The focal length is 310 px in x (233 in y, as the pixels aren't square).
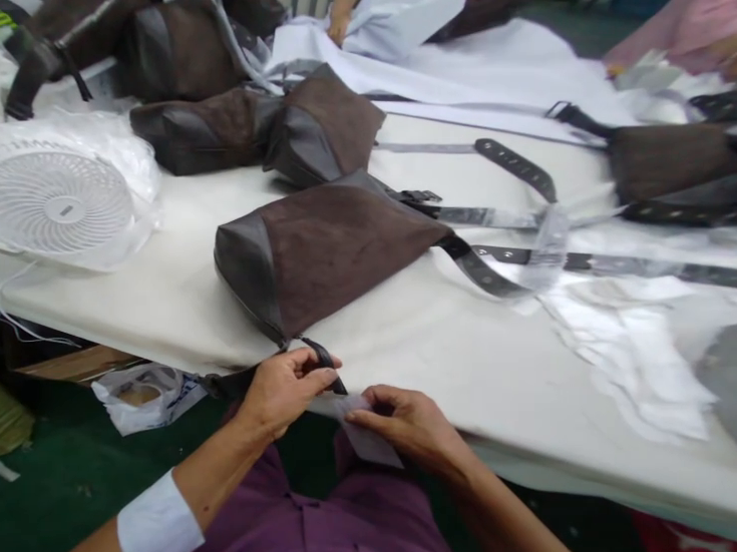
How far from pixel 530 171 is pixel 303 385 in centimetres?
76.8

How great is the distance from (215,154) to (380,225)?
397mm

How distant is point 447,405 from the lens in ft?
1.36

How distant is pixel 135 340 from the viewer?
1.143ft

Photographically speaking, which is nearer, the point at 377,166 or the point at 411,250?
the point at 411,250

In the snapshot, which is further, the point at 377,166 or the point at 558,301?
the point at 377,166

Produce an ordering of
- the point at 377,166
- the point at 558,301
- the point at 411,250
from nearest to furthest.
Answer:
the point at 411,250, the point at 558,301, the point at 377,166

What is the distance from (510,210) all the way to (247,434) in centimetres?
62.8

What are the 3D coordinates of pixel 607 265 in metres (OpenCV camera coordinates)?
(0.354, -0.014, 0.658)

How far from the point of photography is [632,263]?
67.1 centimetres

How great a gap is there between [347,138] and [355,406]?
22.13 inches

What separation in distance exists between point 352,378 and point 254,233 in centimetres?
25.8

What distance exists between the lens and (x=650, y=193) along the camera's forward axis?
83.1cm

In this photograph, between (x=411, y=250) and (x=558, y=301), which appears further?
(x=558, y=301)

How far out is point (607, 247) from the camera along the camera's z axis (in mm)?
715

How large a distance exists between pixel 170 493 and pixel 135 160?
1.870ft

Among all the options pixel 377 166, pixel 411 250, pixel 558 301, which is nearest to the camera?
pixel 411 250

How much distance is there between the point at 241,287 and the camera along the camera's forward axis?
1.097ft

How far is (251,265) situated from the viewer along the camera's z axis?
0.34 m

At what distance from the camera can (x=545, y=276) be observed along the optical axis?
59.0 centimetres

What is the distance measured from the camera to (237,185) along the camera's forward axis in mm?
597

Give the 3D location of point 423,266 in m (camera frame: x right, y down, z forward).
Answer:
(0.078, -0.018, 0.557)

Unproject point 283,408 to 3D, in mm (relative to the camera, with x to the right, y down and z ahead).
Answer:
(-71, 155, 256)
